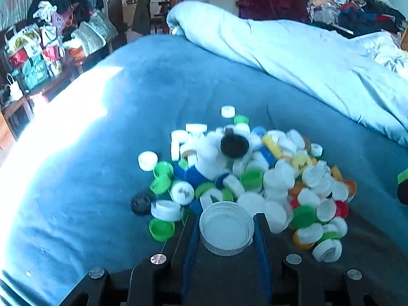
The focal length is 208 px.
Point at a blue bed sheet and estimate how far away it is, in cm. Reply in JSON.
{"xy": [88, 176], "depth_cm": 28.2}
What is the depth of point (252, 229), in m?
0.110
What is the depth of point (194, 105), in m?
0.451
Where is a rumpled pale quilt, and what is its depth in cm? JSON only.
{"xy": [307, 55], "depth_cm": 71.5}
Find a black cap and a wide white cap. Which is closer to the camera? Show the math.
Black cap: at (234, 147), depth: about 28.7 cm
Wide white cap: at (226, 232), depth: about 10.9 cm
Compare the depths: 10.9 < 28.7
Closer: wide white cap
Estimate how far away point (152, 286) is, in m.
0.061
